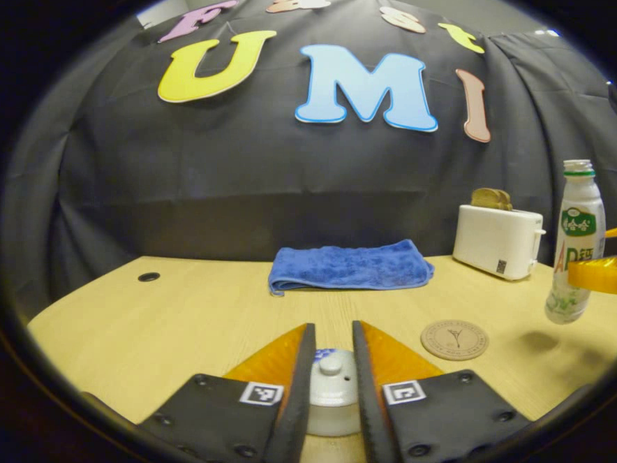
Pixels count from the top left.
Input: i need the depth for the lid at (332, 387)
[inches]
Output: 2.7 in
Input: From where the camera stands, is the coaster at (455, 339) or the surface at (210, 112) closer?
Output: the coaster at (455, 339)
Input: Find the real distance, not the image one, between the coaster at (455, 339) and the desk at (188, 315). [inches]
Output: 15.8 in
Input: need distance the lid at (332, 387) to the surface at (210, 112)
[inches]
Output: 25.2 in
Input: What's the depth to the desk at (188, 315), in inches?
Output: 11.9 in
